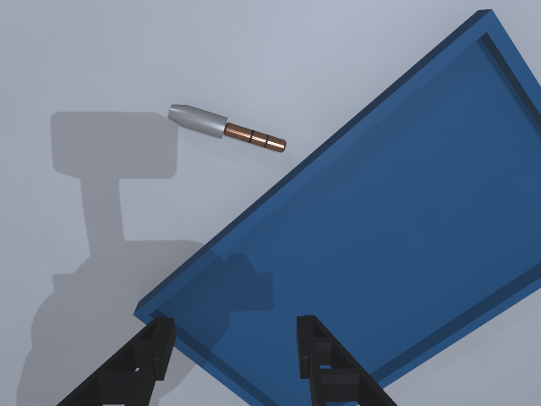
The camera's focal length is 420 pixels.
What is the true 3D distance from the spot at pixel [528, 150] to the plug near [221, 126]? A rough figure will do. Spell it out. One hundred fifty-one millimetres.
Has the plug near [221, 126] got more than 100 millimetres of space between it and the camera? Yes.
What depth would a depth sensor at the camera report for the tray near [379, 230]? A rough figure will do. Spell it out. Two hundred twenty-two millimetres.
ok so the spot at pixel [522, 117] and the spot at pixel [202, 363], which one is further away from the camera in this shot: The spot at pixel [202, 363].
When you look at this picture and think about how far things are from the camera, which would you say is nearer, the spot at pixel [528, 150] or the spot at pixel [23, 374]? The spot at pixel [528, 150].
